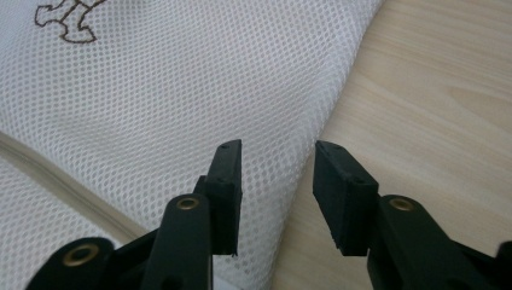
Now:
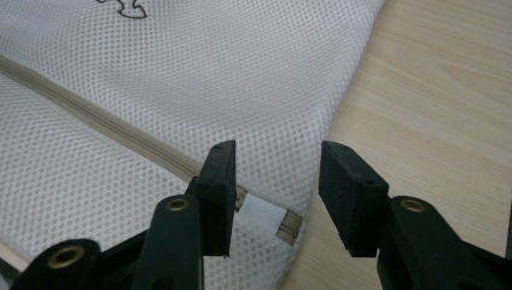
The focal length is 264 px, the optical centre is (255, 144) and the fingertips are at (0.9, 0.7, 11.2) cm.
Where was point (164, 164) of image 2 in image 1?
[107, 227]
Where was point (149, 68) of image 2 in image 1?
[99, 103]
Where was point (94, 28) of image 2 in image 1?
[33, 59]
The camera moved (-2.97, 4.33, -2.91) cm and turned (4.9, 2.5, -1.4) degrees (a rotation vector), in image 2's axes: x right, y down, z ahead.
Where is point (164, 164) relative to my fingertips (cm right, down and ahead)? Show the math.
Match in image 1: (107, 227)
Lens distortion: small
Without the rotation = (107, 227) rotated by (-4.9, -2.5, 1.4) degrees = (84, 251)
Disparity in y = 251 - 164 = 87 px
Pixels from centre = 251 - 144 = 107 px
Depth = (focal length · move down - pixels from centre · move ahead) / disparity = (264 · 4.33 - 107 · (-2.91)) / 87 = (1143.12 - (-311.37)) / 87 = 1454.49 / 87 = 16.7 cm
Right of the camera = (x - centre x) · depth / focal length = (164 - 255) · 16.7 / 264 = -5.8 cm
Down from the camera = (y - centre y) · depth / focal length = (164 - 144) · 16.7 / 264 = 1.3 cm
From the fingertips = (right, down, depth) - fingertips = (-5.8, 1.3, 16.7) - (0.9, 0.7, 11.2) = (-6.7, 0.6, 5.5) cm
Between the fingers? no
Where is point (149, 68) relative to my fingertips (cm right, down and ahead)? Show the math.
Match in image 1: (99, 103)
Lens distortion: small
Without the rotation = (99, 103) rotated by (-4.9, -2.5, 1.4) degrees = (86, 121)
Disparity in x = 86 - 149 = -63 px
Pixels from centre = 86 - 255 = -169 px
Depth = (focal length · move right - pixels from centre · move ahead) / disparity = (264 · (-2.97) - (-169) · (-2.91)) / (-63) = (-784.08 - 491.79) / (-63) = -1275.87 / (-63) = 20.3 cm
Right of the camera ≈ -8.3 cm
Down from the camera ≈ -5.9 cm
From the fingertips = (right, down, depth) - fingertips = (-8.3, -5.9, 20.3) - (0.9, 0.7, 11.2) = (-9.2, -6.6, 9.1) cm
Between the fingers? no
